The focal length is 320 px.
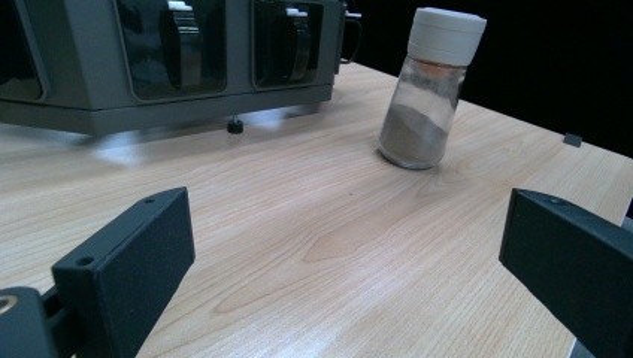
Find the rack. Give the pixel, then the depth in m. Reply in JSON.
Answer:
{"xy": [163, 112], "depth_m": 0.290}

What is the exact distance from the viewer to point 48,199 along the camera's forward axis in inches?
8.49

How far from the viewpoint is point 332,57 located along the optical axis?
38.0 cm

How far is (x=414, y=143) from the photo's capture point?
30.9 cm

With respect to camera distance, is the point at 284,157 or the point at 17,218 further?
the point at 284,157

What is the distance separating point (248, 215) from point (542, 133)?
46.8 centimetres

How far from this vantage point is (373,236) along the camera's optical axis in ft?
0.755

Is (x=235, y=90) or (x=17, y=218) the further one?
(x=235, y=90)

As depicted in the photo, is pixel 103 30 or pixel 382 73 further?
pixel 382 73

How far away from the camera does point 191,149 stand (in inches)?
12.01

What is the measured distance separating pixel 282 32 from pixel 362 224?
0.207 metres

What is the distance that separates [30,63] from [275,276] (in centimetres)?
24.1

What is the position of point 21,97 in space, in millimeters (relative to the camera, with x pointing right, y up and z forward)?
(-231, 64, 253)

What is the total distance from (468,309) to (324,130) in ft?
0.825

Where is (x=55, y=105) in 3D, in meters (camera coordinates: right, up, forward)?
(-0.207, 0.059, 0.257)

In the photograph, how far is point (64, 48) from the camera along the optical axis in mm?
232

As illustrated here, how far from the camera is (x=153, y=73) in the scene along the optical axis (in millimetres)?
269

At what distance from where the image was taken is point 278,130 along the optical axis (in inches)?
14.50
